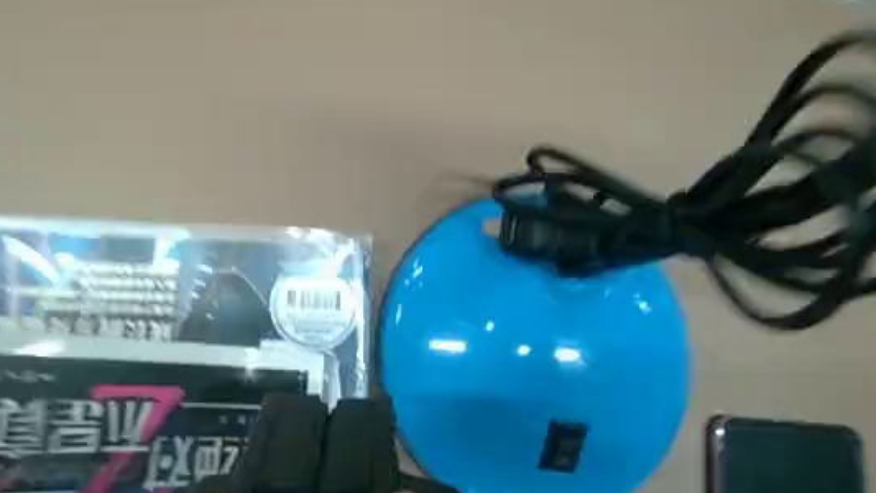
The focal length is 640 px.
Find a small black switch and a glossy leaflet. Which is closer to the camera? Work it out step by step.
Small black switch: pixel (561, 449), depth ≈ 23.7 cm
Glossy leaflet: pixel (86, 373), depth ≈ 21.4 cm
Compare the depths: 21.4 < 23.7
Closer to the camera: glossy leaflet
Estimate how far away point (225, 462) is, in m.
0.233
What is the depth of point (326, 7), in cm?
29.1
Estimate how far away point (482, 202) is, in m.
0.277
